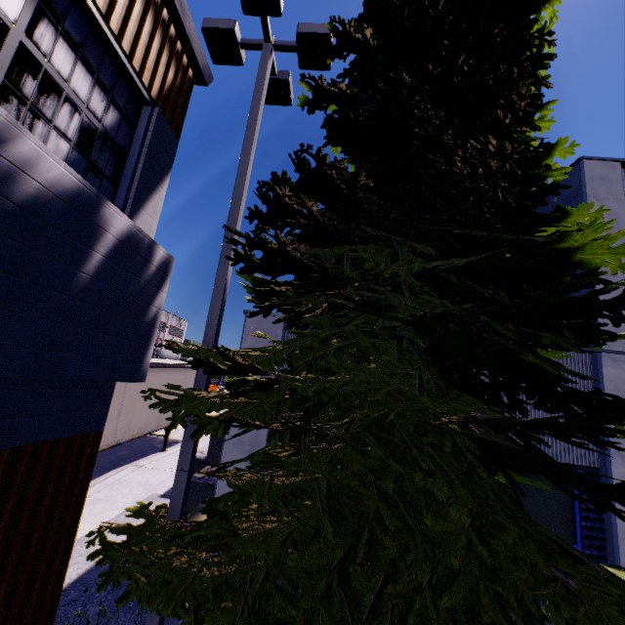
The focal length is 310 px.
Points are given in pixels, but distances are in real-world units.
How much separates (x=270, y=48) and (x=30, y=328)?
6491mm

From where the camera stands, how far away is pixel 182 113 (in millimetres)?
3994

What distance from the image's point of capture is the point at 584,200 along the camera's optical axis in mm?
7836

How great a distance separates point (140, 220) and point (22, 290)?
1636 millimetres

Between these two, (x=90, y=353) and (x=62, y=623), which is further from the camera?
(x=62, y=623)

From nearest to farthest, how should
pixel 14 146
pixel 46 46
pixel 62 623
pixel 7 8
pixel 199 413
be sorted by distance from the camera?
pixel 14 146
pixel 7 8
pixel 46 46
pixel 199 413
pixel 62 623

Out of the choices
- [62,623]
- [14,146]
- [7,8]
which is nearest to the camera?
[14,146]

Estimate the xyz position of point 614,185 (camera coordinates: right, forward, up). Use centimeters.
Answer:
(761, 786, 321)

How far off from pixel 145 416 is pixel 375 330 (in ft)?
38.3

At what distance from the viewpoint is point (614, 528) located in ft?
20.2

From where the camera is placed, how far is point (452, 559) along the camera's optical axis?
1927mm

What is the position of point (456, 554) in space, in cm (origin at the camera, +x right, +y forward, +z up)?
(90, 196, -152)

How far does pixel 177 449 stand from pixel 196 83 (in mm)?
14039

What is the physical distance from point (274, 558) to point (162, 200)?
12.8 ft

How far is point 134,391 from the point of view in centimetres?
1131

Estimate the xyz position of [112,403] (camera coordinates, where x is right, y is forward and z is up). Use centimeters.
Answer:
(-654, 1023, -299)

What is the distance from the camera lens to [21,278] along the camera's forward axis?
199cm

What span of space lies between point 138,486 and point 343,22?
40.0 ft

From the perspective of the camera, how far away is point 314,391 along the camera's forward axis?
2.47 meters

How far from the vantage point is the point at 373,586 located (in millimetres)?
2590

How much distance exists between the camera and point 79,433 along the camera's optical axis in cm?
287

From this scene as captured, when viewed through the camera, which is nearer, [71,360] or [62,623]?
[71,360]

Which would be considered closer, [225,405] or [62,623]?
[225,405]
